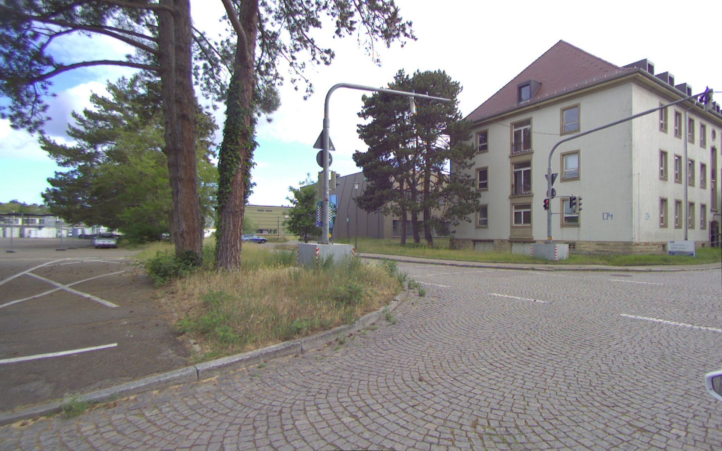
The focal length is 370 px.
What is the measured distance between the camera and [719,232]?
3442 centimetres

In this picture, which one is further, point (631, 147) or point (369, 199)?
point (369, 199)

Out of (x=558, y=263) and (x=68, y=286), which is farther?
(x=558, y=263)

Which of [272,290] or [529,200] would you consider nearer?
[272,290]

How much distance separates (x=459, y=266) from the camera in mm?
16320

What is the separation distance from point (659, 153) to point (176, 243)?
34102 millimetres

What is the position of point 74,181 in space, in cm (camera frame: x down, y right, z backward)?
(-442, -2837, -3629)

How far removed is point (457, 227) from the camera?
3819cm

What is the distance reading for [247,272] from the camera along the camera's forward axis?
32.3 feet

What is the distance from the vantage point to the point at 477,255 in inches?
843

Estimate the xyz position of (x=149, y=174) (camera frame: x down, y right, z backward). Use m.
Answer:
(-5.07, -21.06, -36.34)

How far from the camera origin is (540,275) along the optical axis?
12.9 metres

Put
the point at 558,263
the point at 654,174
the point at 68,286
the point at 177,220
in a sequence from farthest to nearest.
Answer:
the point at 654,174, the point at 558,263, the point at 177,220, the point at 68,286

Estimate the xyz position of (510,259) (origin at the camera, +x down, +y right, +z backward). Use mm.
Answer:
(1644, 8022, -20181)

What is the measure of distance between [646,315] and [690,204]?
34503mm

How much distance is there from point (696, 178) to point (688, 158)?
2408 millimetres

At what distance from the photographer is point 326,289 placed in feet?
26.6

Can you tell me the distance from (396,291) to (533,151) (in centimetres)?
2723

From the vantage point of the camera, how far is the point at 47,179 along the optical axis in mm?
35669

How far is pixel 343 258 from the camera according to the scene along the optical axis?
10.1 m

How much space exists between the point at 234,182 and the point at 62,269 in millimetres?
6503

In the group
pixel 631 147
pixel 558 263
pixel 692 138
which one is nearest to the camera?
pixel 558 263

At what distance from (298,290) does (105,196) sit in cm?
3968
